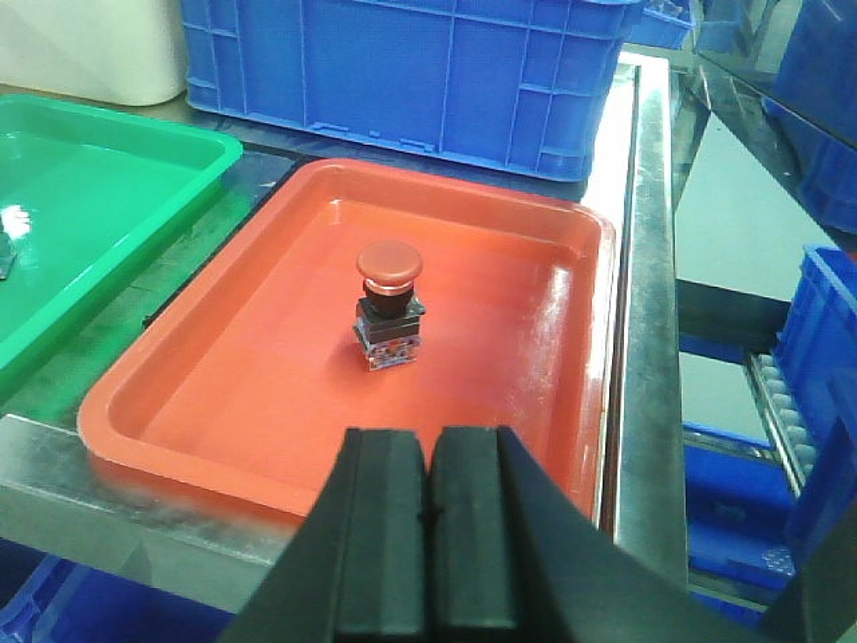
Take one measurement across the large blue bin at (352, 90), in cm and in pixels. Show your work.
Real span ≈ 40.4 cm
Edges: (189, 90), (607, 90)
Apparent span = 607 − 189 = 418 px
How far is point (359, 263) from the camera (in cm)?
37.0
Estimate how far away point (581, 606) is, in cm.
6.6
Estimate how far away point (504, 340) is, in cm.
43.9
